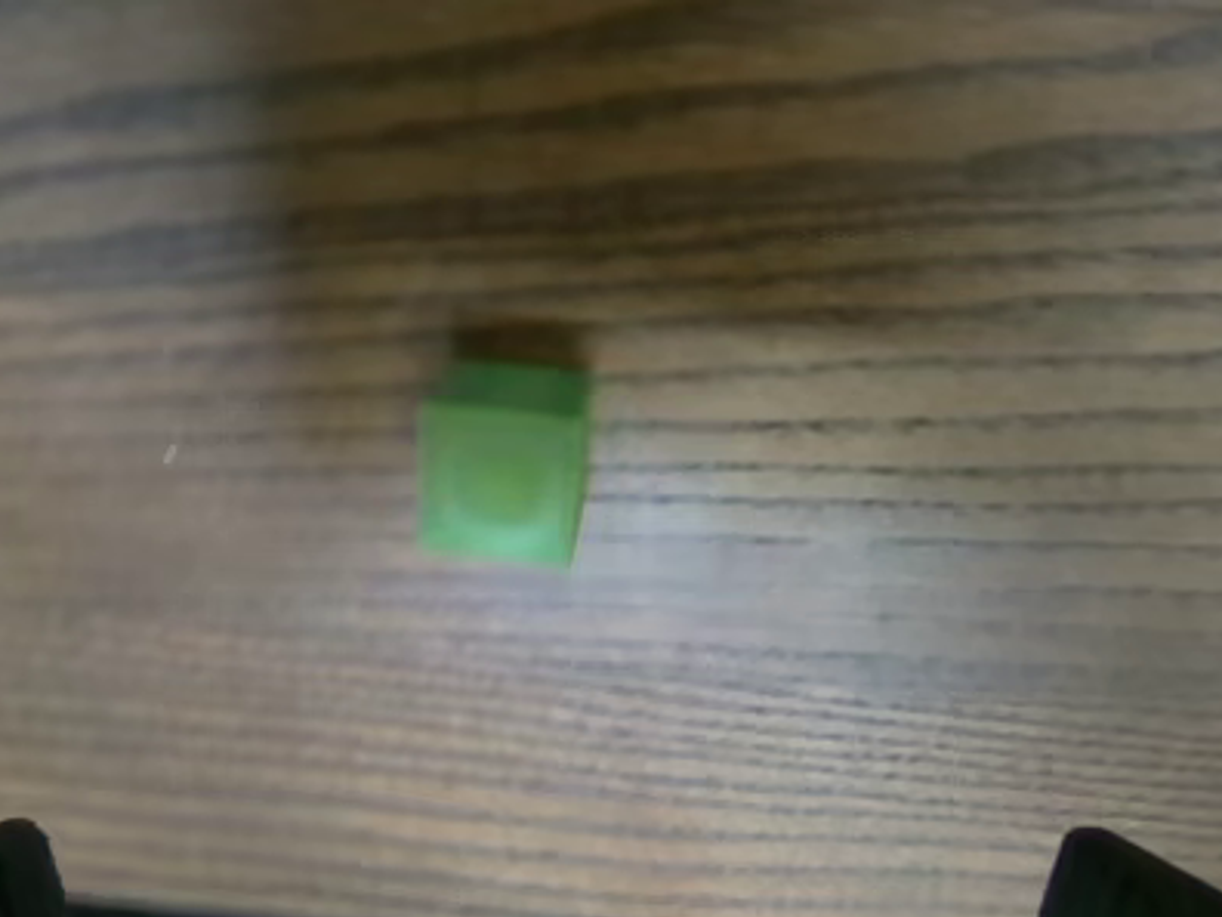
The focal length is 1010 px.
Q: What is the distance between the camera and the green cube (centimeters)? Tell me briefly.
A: About 15.7 cm from the camera.
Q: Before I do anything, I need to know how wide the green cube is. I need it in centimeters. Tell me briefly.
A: About 2.6 cm.
